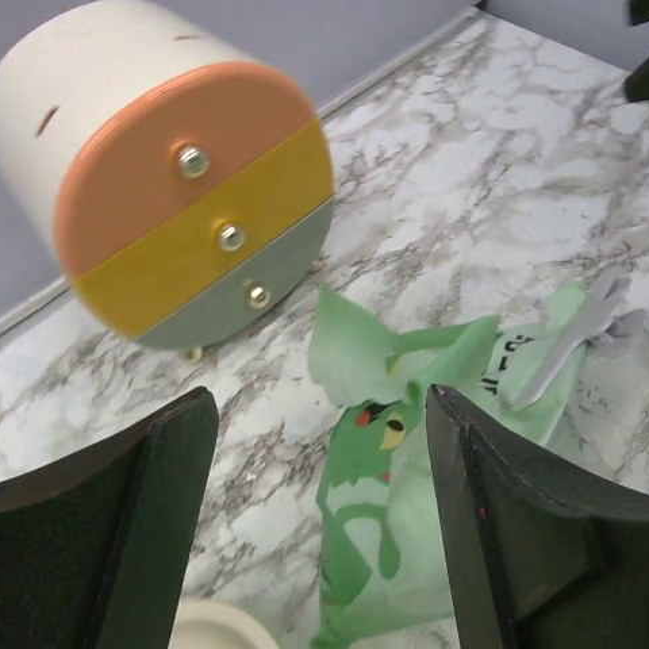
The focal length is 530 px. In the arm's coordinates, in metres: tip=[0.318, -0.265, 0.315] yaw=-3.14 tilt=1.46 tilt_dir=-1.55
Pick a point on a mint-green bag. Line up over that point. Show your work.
Mint-green bag: pixel (363, 368)
Going straight down, the gripper lands at: (373, 527)
Gap right in the picture ≈ -0.006 m
Gap up in the picture ≈ 0.104 m
Picture right, in the arm's axes = (cos(yaw), sin(yaw)) = (cos(-3.14), sin(-3.14)) = (-1.000, -0.002)
Picture up, in the arm's axes = (-sin(yaw), cos(yaw)) = (0.002, -1.000)
Move = gap right · picture right + gap up · picture up = -0.006 · (-1.000, -0.002) + 0.104 · (0.002, -1.000) = (0.006, -0.104) m
New position = tip + move = (0.318, -0.265) + (0.006, -0.104) = (0.324, -0.369) m
Length of the move = √(0.006² + (-0.104)²) = 0.104 m
Lined up to begin with (within 0.02 m)? 0.104 ≥ 0.02, so no
